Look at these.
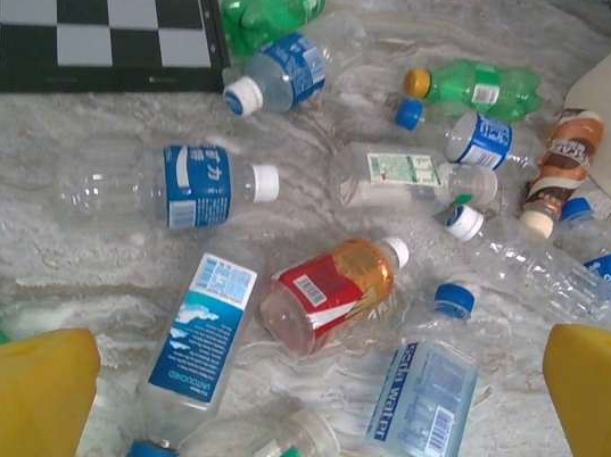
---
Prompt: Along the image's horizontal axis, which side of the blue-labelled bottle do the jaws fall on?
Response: left

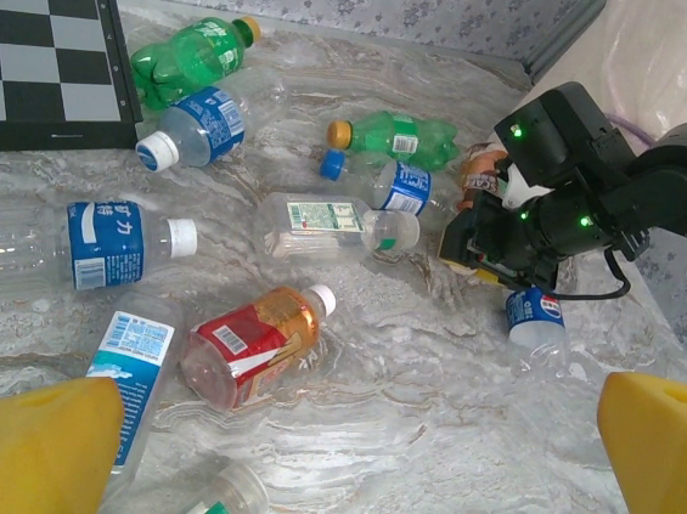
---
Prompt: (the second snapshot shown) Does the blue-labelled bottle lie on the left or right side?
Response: left

